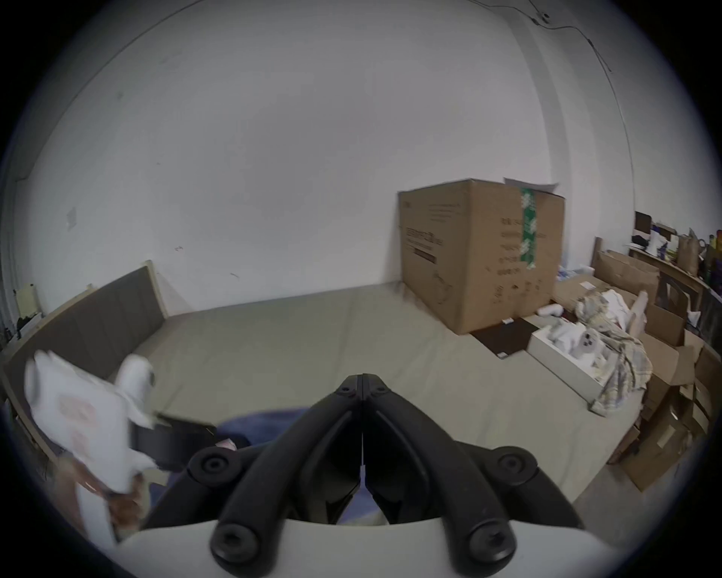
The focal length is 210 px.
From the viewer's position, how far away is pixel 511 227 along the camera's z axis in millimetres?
545

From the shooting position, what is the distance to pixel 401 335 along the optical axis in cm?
68.7

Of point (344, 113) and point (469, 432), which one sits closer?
point (469, 432)

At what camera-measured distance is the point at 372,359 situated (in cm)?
58.9

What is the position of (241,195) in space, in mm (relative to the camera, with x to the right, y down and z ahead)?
(-603, -475, 909)

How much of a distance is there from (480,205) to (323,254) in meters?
0.79

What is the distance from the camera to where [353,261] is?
113.7 centimetres

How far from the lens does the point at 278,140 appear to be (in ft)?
2.78

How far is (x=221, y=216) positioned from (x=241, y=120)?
0.53m

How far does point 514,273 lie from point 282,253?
1.04m

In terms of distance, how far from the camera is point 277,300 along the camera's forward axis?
42.03 inches

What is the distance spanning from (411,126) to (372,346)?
1116 mm

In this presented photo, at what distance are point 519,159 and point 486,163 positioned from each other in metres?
0.35

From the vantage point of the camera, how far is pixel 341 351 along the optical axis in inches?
24.97

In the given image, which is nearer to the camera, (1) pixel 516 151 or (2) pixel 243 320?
(2) pixel 243 320

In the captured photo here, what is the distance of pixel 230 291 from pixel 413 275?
3.255 feet

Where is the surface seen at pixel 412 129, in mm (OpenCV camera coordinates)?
(281, -864, 924)

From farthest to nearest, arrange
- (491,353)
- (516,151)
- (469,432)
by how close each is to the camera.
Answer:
1. (516,151)
2. (491,353)
3. (469,432)

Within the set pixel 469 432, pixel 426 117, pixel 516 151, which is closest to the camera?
pixel 469 432

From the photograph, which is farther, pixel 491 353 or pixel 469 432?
pixel 491 353

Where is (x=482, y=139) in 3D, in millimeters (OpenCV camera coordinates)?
(758, -930, 974)

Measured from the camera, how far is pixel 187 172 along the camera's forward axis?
785 mm

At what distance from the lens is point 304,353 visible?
2.083ft
